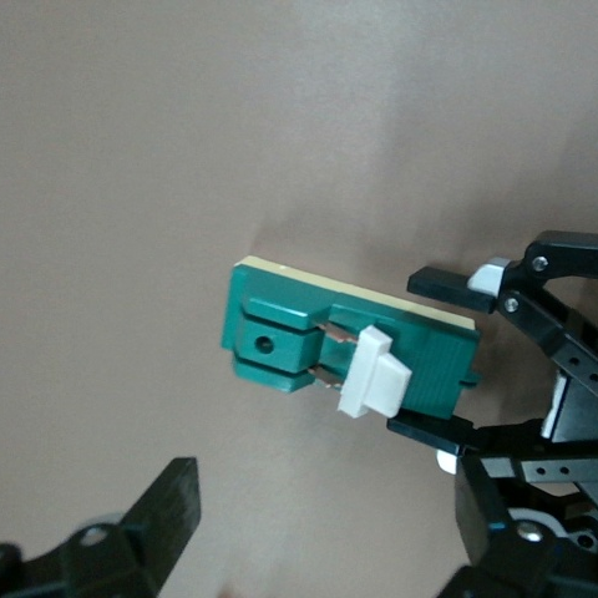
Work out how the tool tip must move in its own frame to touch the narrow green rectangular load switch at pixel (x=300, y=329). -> left 13 mm; up 43 mm; forward 44 mm
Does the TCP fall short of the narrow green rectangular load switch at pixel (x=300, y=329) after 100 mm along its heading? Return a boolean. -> false
